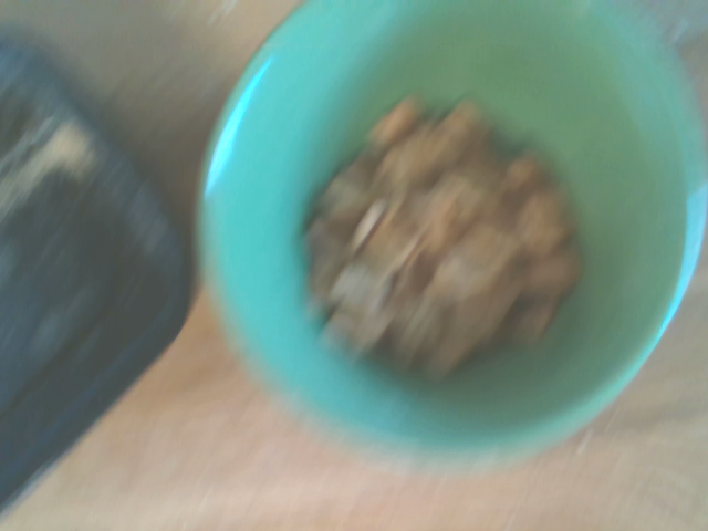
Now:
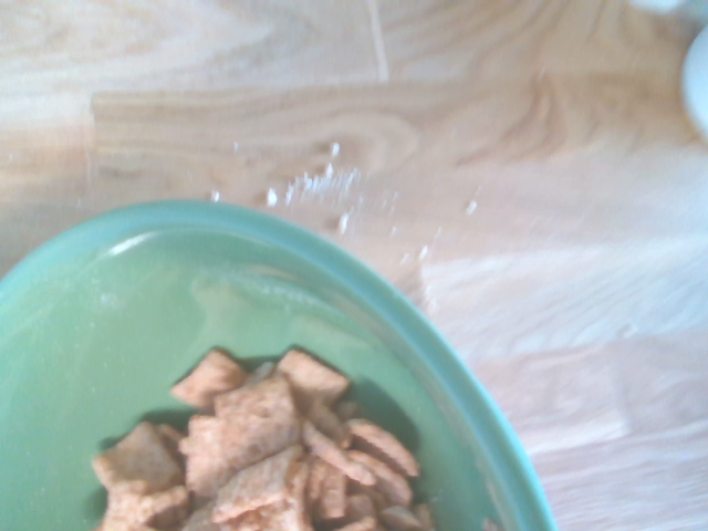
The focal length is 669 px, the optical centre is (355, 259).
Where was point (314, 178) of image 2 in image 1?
out of view
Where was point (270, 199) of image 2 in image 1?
out of view
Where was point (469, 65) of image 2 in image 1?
out of view
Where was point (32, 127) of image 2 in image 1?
out of view
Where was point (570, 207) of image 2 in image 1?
out of view
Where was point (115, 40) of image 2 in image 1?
out of view
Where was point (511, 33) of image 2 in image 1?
out of view
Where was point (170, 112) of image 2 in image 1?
out of view
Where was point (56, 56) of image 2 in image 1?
out of view
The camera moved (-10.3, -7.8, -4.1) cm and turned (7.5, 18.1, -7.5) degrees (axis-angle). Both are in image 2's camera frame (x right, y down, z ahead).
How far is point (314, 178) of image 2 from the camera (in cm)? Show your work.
In image 1: out of view, so can't triangulate
Estimated depth ≈ 33.6 cm
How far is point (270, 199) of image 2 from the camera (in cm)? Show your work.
In image 1: out of view, so can't triangulate
Estimated depth ≈ 32.8 cm
